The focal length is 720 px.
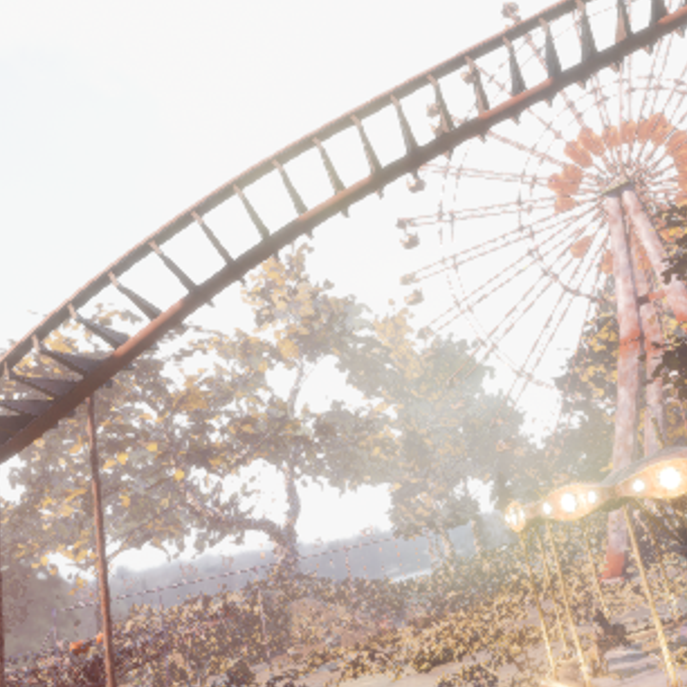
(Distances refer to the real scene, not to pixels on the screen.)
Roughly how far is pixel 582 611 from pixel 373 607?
2601 centimetres

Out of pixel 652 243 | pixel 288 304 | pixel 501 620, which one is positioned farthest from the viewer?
pixel 288 304

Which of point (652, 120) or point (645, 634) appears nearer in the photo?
point (645, 634)

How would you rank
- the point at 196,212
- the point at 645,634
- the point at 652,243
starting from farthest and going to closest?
the point at 652,243 > the point at 645,634 > the point at 196,212

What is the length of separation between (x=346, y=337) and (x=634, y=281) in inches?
1201

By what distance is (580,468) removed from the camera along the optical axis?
74.7 metres

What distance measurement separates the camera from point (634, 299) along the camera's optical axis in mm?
49132

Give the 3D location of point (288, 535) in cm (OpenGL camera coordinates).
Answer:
(-434, -1683, -6507)

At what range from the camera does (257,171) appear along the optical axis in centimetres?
1443

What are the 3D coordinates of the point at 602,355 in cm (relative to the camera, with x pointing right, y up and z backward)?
(2338, -103, -6158)

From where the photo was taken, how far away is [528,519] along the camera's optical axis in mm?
14620

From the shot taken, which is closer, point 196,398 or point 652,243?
point 652,243

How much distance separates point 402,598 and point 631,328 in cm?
2997

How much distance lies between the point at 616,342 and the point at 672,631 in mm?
46922

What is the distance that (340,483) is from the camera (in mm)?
79398

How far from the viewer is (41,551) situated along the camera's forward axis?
264ft

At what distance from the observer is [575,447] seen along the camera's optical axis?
60.2m

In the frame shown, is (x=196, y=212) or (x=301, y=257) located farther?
(x=301, y=257)

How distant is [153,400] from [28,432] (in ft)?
146

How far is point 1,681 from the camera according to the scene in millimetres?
13732

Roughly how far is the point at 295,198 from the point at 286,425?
143 ft

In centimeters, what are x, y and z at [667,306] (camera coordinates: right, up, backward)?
(2509, 290, -5229)

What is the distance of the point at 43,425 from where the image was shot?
52.0 feet
